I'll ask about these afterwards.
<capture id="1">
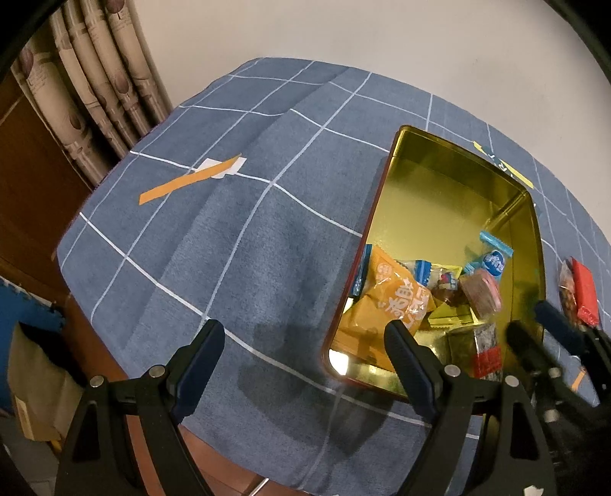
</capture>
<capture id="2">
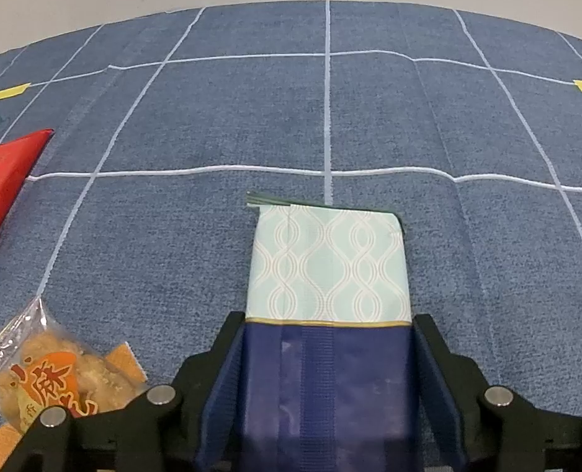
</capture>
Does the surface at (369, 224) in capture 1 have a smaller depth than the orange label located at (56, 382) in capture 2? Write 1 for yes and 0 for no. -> 0
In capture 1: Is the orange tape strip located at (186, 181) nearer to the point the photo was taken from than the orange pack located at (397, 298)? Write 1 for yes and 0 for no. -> 0
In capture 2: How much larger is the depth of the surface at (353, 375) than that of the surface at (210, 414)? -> 2.3cm
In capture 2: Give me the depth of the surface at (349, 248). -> 12.6cm
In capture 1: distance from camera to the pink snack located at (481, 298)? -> 13.2cm
